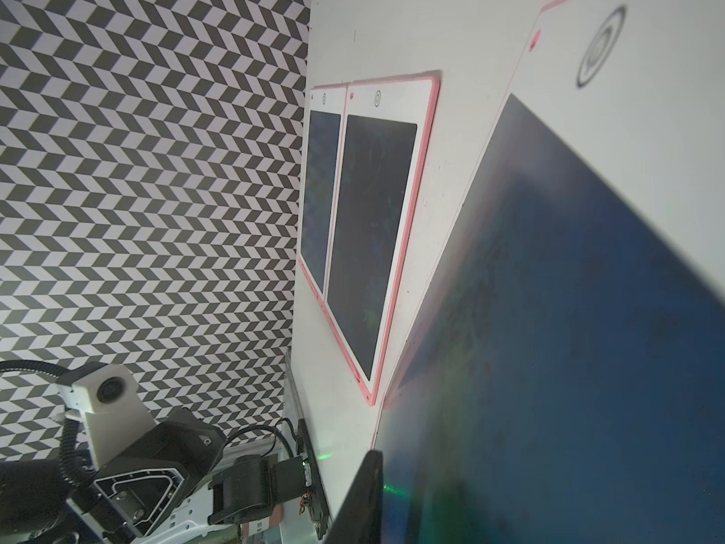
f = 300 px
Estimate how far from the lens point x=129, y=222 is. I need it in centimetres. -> ~53.5 cm
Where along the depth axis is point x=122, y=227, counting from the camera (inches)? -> ~21.0 in
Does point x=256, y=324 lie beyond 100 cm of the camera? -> No
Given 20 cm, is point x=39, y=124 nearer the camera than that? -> No
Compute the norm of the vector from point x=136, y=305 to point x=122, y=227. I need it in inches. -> ~5.4 in
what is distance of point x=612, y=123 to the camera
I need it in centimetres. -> ~9.4 cm
